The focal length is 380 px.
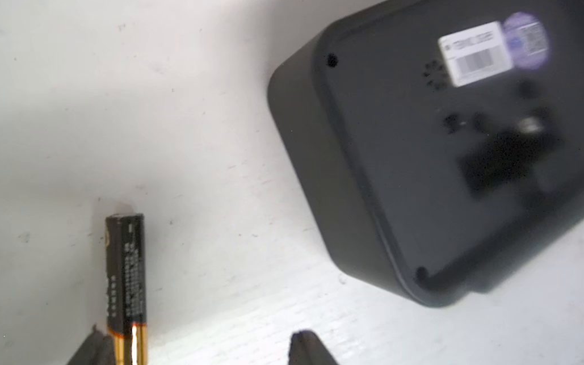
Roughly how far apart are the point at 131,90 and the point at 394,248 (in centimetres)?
10.9

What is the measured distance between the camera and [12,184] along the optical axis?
0.119 metres

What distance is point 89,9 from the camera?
0.131 metres

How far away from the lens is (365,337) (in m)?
0.183

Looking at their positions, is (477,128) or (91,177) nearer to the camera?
(91,177)

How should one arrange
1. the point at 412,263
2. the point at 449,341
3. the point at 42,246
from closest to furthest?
the point at 42,246, the point at 412,263, the point at 449,341

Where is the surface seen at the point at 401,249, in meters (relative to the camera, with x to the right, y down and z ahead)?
(0.035, 0.020, 0.147)

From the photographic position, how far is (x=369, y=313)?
7.25 inches

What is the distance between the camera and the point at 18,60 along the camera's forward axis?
0.393 feet

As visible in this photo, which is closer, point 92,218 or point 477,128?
point 92,218

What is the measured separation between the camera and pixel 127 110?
0.138m

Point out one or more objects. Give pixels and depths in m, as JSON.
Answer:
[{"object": "battery", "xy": [127, 293], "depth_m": 0.126}, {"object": "alarm", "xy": [463, 127], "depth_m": 0.162}]

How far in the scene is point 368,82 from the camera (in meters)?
0.144

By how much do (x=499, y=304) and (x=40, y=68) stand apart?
0.229 metres

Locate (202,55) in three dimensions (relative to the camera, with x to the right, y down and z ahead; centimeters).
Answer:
(-3.8, -5.0, 15.2)

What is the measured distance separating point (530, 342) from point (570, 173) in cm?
8.4

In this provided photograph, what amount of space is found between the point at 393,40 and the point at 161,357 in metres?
0.141

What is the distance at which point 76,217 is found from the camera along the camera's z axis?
0.130m
